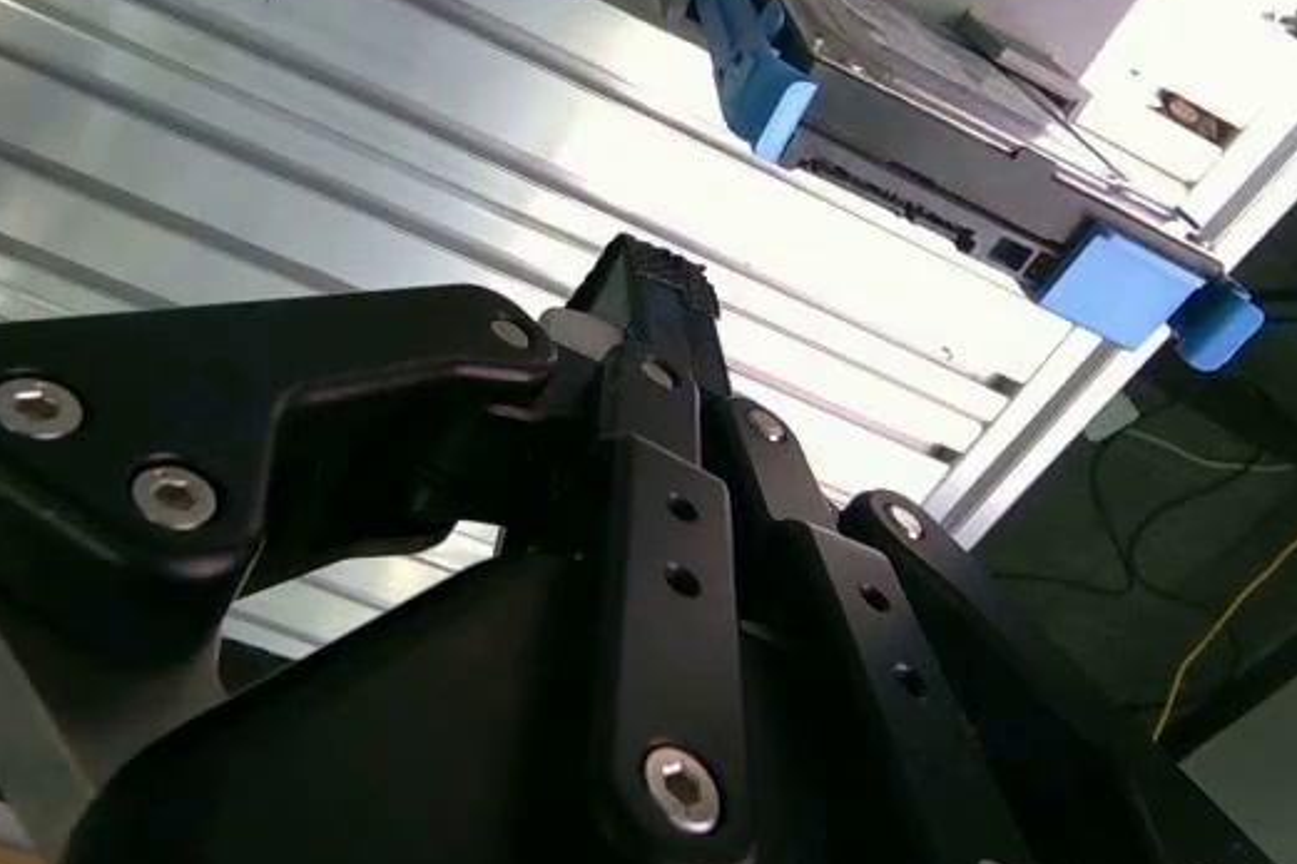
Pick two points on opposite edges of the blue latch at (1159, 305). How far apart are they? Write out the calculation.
Real span: about 4.0 cm
Endpoints: (1063, 263), (1243, 342)
Apparent span = sqrt((1243 - 1063)^2 + (342 - 263)^2) = 197 px
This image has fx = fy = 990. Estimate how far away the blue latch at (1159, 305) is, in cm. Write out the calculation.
Distance = focal length * real span / apparent span = 990 * 4.0 / 197 = 20.1 cm
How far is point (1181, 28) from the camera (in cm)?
32.6
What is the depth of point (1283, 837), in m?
1.602
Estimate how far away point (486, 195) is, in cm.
36.8
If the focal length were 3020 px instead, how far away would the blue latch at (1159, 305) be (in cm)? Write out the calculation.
Distance = focal length * real span / apparent span = 3020 * 4.0 / 197 = 61.3 cm
